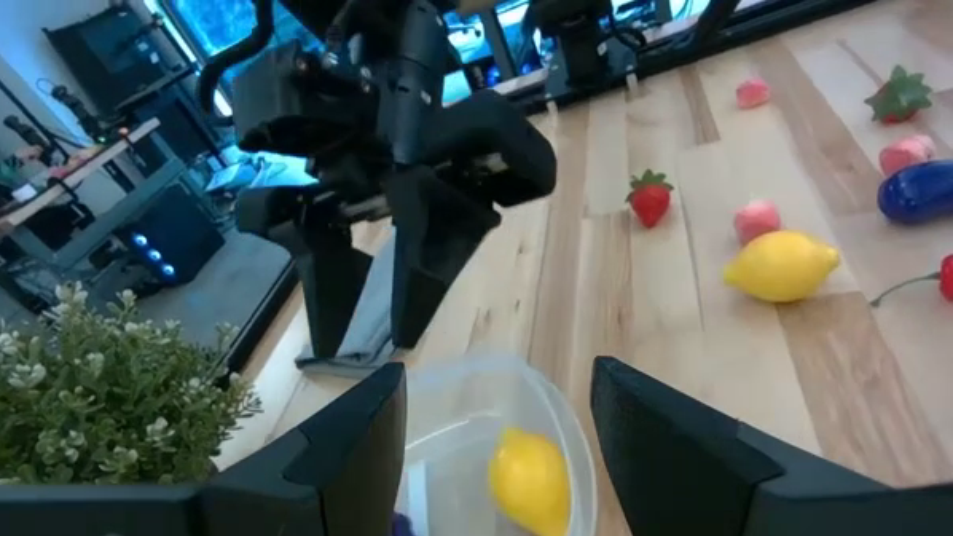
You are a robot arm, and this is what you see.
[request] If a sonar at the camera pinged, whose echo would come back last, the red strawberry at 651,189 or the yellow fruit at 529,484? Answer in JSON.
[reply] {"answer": "the red strawberry"}
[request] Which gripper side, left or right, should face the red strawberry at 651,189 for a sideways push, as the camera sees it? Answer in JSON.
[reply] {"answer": "right"}
